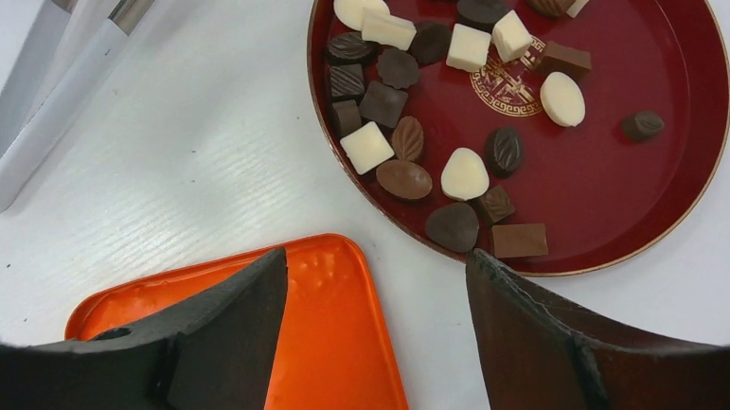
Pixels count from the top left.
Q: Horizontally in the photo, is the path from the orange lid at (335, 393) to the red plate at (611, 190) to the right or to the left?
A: right
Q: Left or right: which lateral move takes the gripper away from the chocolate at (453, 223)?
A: left
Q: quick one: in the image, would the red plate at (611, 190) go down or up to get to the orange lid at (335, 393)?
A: down
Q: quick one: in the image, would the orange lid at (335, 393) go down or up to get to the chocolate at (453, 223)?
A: up
